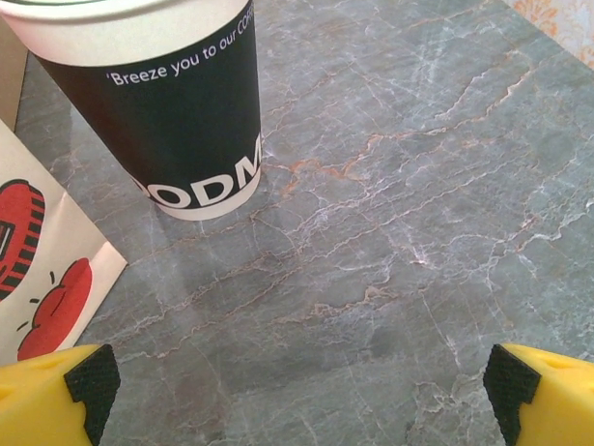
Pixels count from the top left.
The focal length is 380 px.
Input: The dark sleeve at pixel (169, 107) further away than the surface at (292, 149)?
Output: No.
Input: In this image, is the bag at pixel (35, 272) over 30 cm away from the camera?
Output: No.
